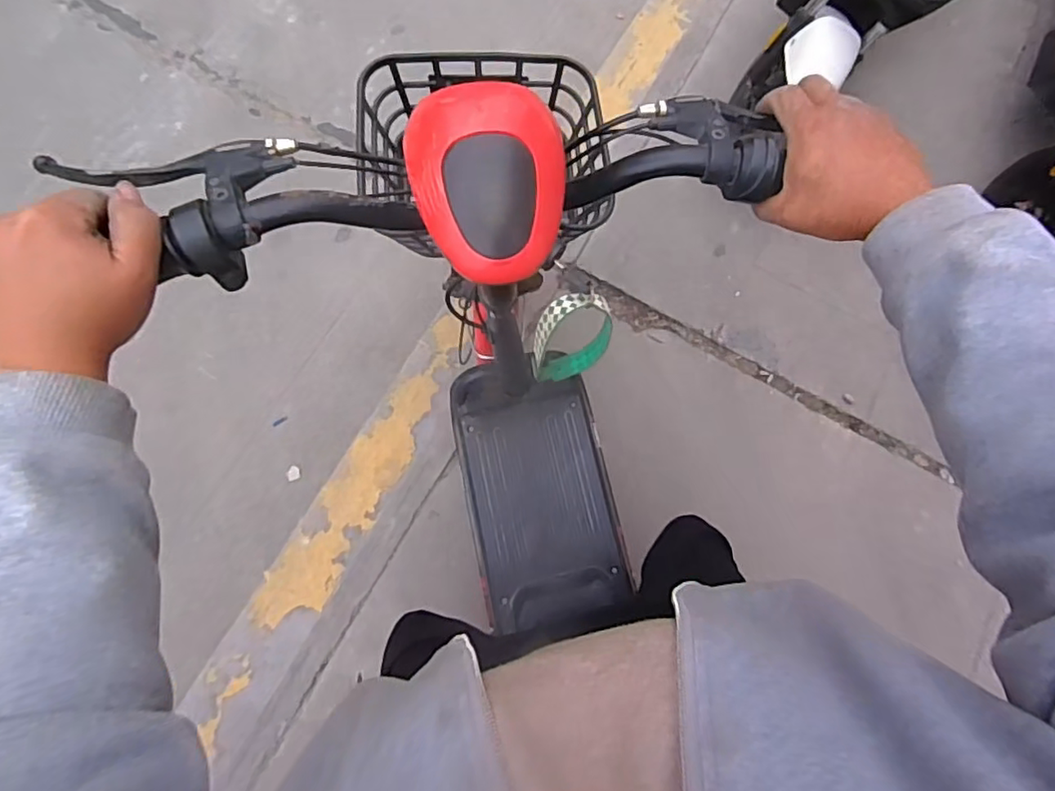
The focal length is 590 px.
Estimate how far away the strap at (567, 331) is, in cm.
43.6
